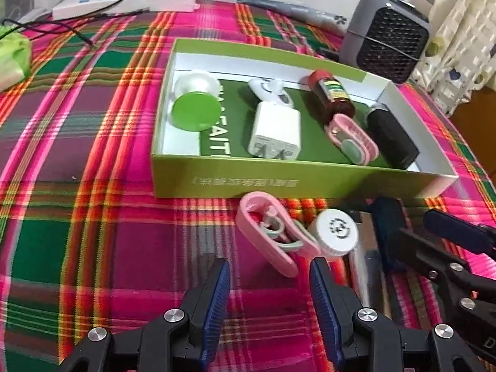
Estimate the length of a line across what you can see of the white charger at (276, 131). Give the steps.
Physical span ~ 3.2 cm
Edges: (253, 126), (300, 137)
Span in pixels = sqrt((300 - 253)**2 + (137 - 126)**2) = 48 px
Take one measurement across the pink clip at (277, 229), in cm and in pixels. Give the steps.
Physical span ~ 2.4 cm
Edges: (257, 249), (291, 217)
Span in pixels = sqrt((291 - 257)**2 + (249 - 217)**2) = 47 px
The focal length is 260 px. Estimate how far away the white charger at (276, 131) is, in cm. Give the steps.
Depth = focal length * physical span / span in pixels = 260 * 3.2 / 48 = 17.3 cm
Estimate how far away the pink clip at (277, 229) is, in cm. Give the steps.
Depth = focal length * physical span / span in pixels = 260 * 2.4 / 47 = 13.3 cm
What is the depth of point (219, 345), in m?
0.106
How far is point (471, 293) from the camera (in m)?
0.090
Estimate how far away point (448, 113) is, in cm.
84.1
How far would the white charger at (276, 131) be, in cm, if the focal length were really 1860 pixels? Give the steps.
Depth = focal length * physical span / span in pixels = 1860 * 3.2 / 48 = 124.0 cm
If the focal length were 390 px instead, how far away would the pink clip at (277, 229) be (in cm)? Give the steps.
Depth = focal length * physical span / span in pixels = 390 * 2.4 / 47 = 19.9 cm
